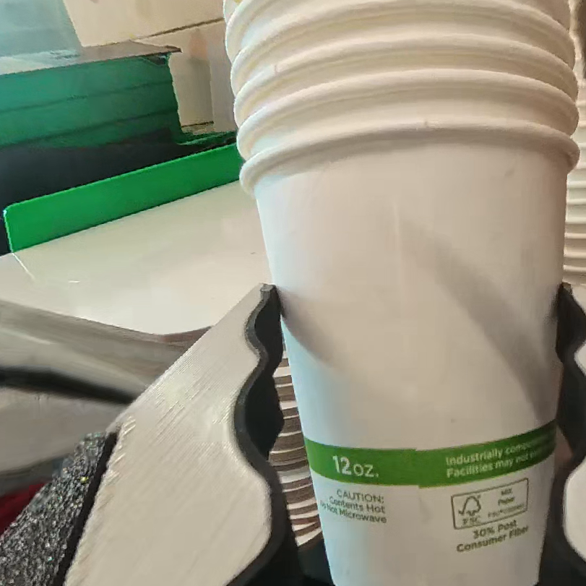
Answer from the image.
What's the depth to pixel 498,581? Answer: 122 mm
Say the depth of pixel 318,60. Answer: 113 mm
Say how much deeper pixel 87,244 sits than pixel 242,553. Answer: 285 mm
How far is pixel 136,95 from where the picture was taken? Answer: 644 mm
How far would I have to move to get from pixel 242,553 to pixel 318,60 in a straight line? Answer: 86 mm
